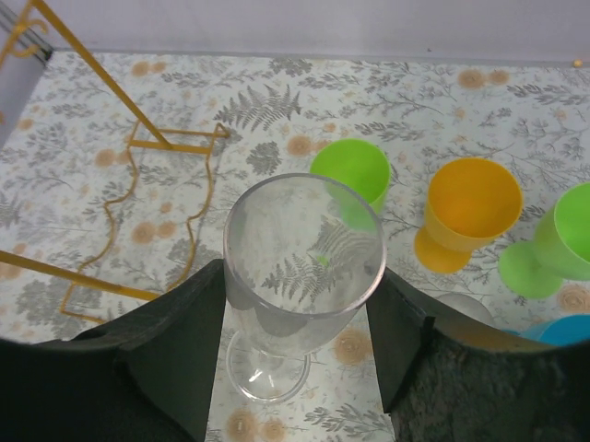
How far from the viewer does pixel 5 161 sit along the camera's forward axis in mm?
694

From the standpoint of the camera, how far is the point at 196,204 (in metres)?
0.58

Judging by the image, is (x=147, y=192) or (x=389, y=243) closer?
(x=389, y=243)

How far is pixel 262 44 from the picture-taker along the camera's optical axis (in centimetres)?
66.1

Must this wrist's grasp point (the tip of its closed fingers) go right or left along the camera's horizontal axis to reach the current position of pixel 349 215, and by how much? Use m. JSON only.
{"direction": "right", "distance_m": 0.022}

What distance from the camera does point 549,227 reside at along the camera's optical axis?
0.32 m

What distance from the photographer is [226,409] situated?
0.47 meters

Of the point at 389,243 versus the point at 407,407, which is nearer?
the point at 407,407

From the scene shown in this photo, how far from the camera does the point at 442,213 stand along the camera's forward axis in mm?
412

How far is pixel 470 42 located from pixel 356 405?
563 mm

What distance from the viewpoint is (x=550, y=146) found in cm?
50.8

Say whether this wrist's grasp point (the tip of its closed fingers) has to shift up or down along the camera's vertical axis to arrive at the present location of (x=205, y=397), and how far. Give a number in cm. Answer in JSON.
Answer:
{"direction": "down", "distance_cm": 3.7}

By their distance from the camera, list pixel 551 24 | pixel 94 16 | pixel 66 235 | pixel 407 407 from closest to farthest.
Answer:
pixel 407 407, pixel 551 24, pixel 66 235, pixel 94 16

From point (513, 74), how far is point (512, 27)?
0.225ft

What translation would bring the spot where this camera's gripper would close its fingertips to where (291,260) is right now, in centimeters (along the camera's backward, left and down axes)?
(-3.1, 0.3, -0.1)

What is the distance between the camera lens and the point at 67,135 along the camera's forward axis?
0.69m

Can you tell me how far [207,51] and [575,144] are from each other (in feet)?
2.10

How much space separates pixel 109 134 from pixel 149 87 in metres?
0.12

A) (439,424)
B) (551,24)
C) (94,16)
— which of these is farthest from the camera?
(94,16)

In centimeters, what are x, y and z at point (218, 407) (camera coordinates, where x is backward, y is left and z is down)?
(-46.9, 10.4, 23.9)

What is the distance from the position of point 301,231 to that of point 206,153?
0.43 m

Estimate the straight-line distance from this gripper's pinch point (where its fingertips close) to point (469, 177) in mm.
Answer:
285

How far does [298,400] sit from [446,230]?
0.933 ft

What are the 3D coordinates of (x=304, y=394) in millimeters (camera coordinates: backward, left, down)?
(-456, -8, 216)

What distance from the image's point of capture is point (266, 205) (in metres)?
0.15

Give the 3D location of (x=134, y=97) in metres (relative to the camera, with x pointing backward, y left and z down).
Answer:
(-0.689, 0.316, -0.247)

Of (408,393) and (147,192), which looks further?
(147,192)
